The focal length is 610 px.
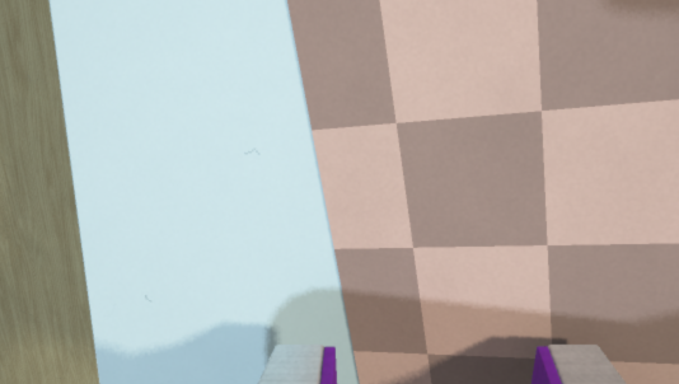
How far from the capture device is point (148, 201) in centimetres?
12.9

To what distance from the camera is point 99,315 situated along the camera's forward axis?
0.146 metres

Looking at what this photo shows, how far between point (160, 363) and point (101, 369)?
0.062 feet

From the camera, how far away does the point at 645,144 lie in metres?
0.094

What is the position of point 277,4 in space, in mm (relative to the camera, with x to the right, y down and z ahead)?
(-10, -31, 105)

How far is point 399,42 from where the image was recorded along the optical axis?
0.100m

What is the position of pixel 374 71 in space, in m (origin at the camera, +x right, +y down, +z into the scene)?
(0.006, -0.020, 0.103)

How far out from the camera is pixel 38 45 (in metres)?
0.923

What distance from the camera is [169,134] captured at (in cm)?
12.1

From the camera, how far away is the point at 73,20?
0.118m

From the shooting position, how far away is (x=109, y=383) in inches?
6.08

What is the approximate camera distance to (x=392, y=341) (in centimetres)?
12.3

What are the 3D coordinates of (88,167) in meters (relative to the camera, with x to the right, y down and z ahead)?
(-0.053, -0.005, 0.130)
